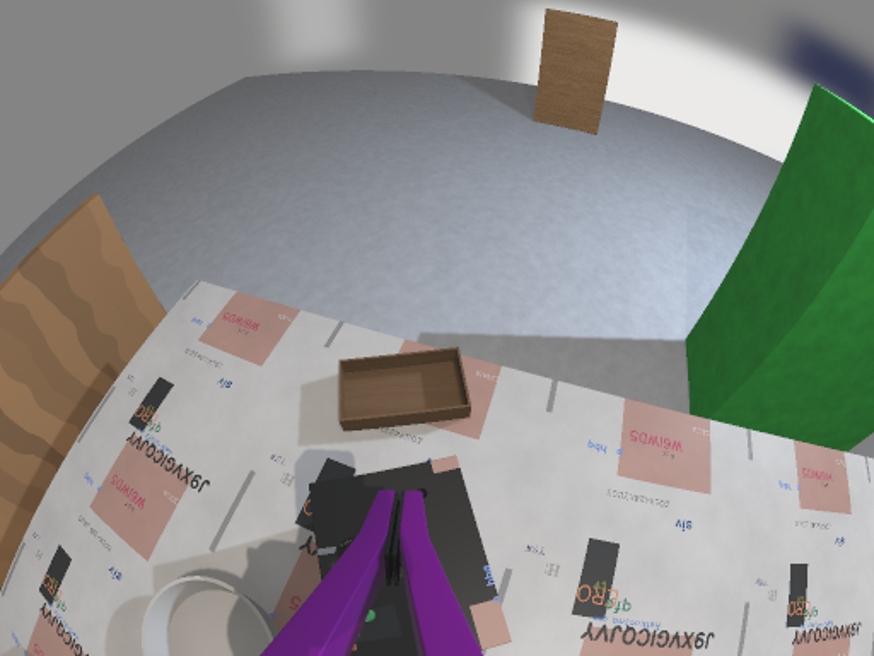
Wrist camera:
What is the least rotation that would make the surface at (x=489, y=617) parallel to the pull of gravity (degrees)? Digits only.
90
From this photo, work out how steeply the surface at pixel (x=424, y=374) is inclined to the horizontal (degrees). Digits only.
0
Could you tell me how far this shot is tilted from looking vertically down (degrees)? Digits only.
40
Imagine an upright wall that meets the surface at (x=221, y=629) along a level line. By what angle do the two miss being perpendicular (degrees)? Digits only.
0
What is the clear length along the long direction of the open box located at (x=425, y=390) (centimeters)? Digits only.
9
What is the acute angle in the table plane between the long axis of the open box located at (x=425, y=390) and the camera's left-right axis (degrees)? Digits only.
8
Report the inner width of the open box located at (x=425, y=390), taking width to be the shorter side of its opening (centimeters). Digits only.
5
